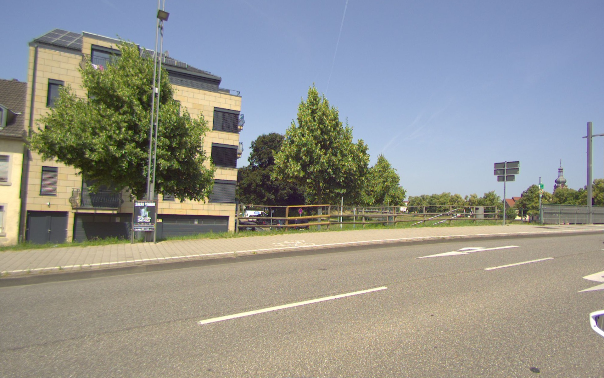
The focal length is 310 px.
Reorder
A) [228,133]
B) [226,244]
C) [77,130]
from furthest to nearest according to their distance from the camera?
[228,133], [77,130], [226,244]

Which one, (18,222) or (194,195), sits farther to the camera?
(18,222)

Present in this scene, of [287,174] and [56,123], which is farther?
[287,174]

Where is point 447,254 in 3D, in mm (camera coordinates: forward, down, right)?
(7957, 1572, 3674)

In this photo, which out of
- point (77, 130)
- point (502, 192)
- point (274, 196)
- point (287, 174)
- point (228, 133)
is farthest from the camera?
point (274, 196)

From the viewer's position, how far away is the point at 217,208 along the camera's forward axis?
23809mm

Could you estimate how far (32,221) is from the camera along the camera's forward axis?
19.2 m

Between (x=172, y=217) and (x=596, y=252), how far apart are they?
891 inches

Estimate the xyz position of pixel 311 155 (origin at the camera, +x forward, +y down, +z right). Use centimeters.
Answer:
(1433, -160, 33)

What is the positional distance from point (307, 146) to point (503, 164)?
12353 mm

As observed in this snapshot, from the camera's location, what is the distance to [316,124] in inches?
586

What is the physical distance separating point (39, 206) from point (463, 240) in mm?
23642

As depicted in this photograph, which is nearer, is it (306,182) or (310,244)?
(310,244)

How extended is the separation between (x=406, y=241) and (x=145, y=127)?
10.2 m

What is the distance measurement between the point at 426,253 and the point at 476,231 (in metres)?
6.32

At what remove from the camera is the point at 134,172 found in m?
11.7

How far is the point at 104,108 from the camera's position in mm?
10763

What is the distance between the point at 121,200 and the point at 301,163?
14008mm

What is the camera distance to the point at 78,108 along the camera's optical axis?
1154 cm

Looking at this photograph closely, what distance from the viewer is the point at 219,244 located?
29.2 ft

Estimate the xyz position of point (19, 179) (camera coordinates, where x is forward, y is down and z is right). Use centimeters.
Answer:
(1883, -69, -1729)

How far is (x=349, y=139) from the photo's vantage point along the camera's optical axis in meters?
15.2

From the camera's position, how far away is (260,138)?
46.8m
